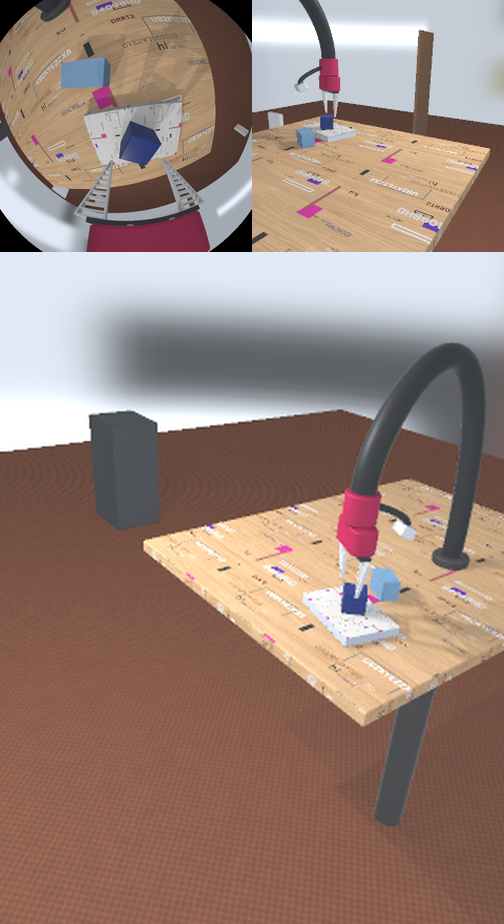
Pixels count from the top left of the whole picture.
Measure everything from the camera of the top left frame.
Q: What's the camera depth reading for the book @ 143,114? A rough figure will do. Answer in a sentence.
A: From the viewpoint of this photo, the book @ 143,114 is 16 centimeters away.
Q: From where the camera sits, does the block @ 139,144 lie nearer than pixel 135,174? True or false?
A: True
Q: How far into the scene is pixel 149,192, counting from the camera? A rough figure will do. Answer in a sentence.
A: The depth of pixel 149,192 is 203 centimeters.
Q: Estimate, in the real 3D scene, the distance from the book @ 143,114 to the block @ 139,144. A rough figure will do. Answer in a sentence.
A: distance from the book @ 143,114 to the block @ 139,144 is roughly 6 centimeters
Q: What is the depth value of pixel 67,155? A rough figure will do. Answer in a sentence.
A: Pixel 67,155 has a depth from the camera of 23 centimeters.
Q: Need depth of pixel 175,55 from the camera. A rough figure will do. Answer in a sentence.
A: Relative to the camera, pixel 175,55 sits at a depth of 12 centimeters.
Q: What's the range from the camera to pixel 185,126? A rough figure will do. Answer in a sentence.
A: Pixel 185,126 appears at a camera distance of 19 centimeters.
